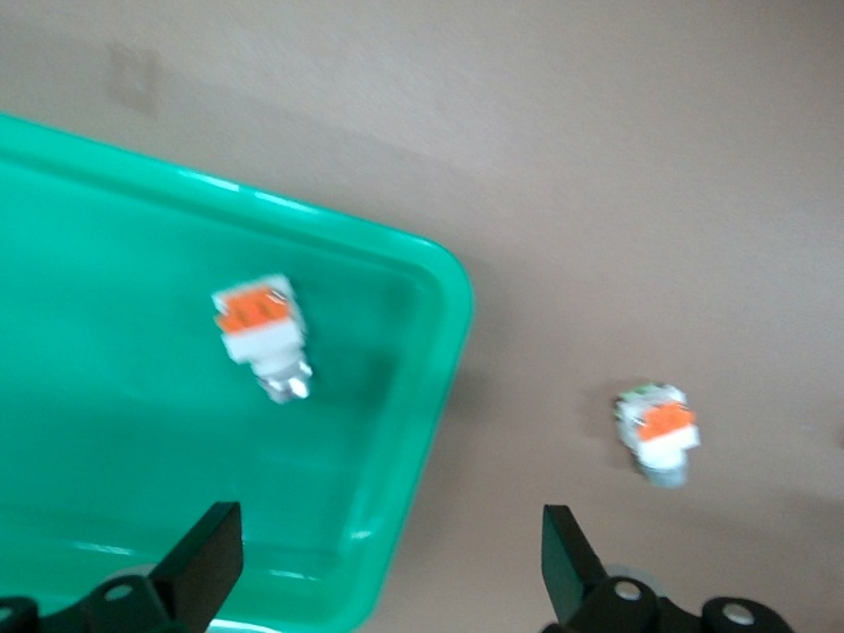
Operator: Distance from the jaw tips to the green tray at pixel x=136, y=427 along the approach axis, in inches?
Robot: 5.0
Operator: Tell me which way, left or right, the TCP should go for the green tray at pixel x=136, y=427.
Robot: left
